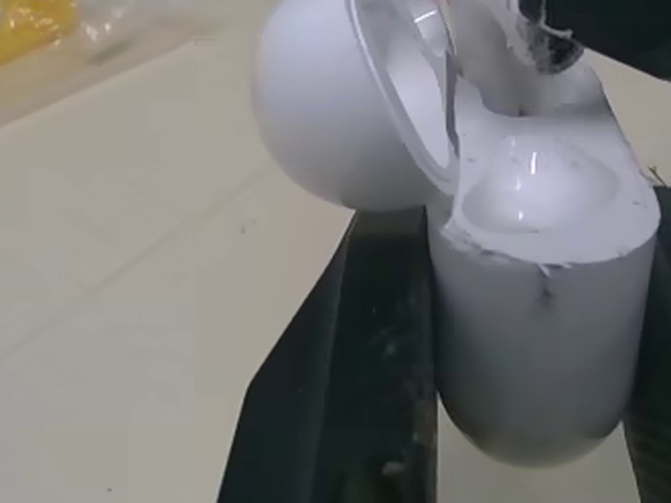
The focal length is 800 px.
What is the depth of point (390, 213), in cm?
7.2
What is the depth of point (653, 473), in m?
0.07
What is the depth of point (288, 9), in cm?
7.0
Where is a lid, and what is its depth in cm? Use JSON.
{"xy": [357, 63], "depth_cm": 6.4}
